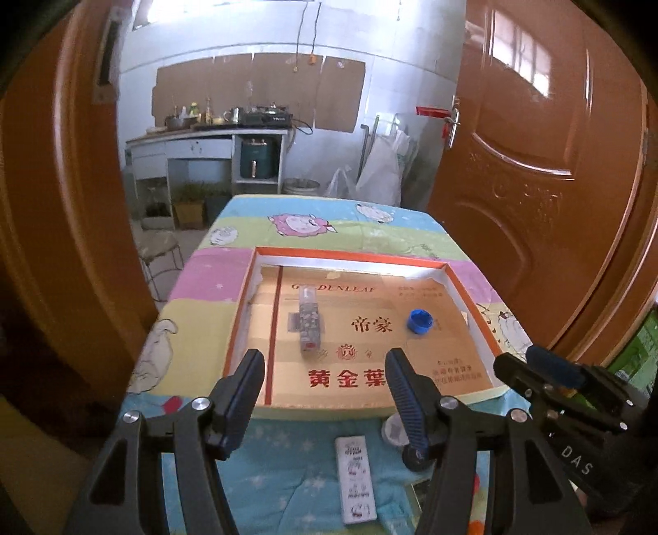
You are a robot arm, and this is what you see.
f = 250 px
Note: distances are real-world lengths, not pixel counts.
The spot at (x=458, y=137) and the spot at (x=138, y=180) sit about 203.5 cm from each other.
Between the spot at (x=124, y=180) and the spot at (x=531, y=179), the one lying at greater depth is the spot at (x=124, y=180).
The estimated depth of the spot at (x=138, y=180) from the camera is 136.9 cm.
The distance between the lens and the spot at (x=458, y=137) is 79.1 cm.
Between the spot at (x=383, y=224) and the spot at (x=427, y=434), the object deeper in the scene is the spot at (x=383, y=224).
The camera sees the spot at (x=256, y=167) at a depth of 153.6 cm.
